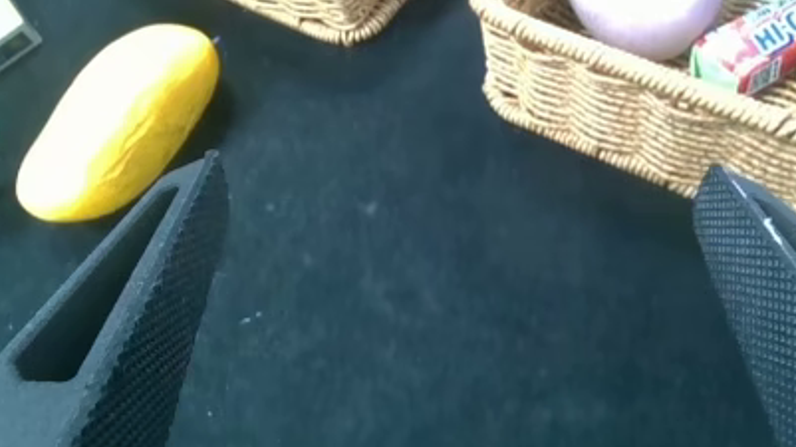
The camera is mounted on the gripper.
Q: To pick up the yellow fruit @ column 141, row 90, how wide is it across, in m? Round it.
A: approx. 0.06m
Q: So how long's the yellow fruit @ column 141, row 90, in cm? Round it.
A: approx. 11cm
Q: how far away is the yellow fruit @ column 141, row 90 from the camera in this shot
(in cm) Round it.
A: approx. 31cm
